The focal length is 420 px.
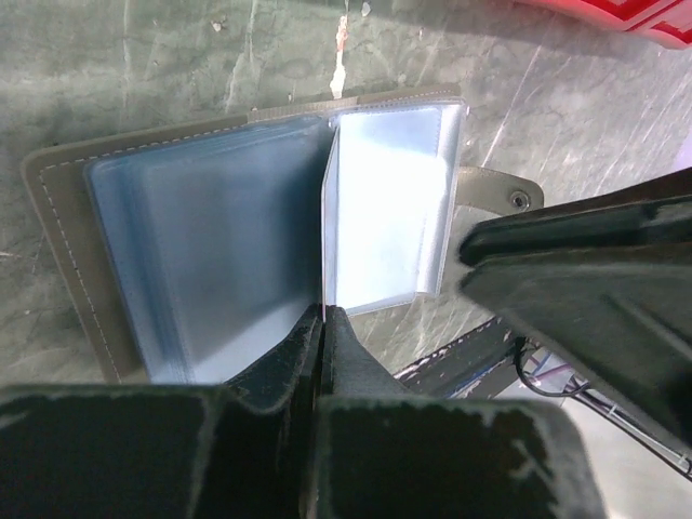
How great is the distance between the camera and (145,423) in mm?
32

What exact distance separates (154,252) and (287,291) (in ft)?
0.178

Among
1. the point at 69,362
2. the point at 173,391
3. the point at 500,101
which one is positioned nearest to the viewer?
the point at 173,391

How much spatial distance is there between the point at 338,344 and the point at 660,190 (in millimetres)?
97

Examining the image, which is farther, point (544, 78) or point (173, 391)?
point (544, 78)

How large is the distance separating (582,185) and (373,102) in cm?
27.2

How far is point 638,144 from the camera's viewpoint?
16.17 inches

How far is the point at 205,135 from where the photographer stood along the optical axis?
0.121 metres

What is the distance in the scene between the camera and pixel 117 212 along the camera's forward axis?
114mm

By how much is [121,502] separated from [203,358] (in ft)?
0.426

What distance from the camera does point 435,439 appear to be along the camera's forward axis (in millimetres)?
31

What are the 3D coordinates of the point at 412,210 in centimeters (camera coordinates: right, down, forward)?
(3.1, -2.4, 19.3)

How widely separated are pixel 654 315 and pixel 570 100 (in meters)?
0.213

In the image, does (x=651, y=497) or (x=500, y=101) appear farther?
(x=651, y=497)

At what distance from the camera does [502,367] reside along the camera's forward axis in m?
0.413

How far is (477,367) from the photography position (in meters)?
0.371

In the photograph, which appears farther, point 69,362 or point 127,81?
point 69,362

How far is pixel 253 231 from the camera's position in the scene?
0.146 meters

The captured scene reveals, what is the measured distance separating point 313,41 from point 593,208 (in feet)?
0.319

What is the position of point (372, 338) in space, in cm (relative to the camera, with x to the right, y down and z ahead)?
(1.5, 4.2, 23.5)

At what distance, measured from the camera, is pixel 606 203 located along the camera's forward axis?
0.117 meters

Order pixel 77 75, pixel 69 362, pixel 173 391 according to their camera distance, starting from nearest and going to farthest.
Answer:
pixel 173 391
pixel 77 75
pixel 69 362

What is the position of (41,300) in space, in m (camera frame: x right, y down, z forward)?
(-0.082, 0.010, 0.113)
